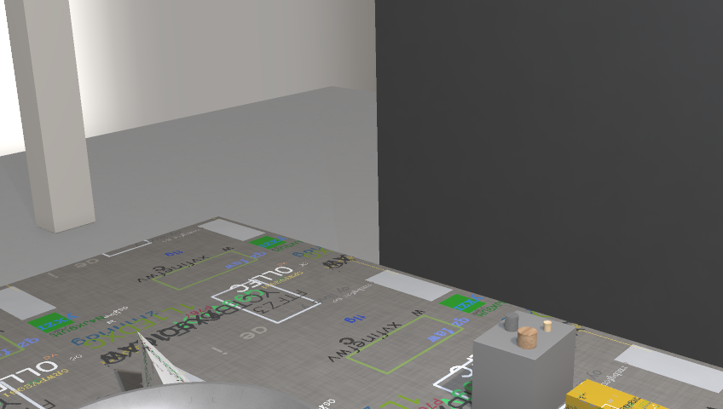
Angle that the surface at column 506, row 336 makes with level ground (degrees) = 1
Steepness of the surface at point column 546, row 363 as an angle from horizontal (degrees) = 90
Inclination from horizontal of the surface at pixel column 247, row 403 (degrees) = 61
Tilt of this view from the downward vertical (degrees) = 72
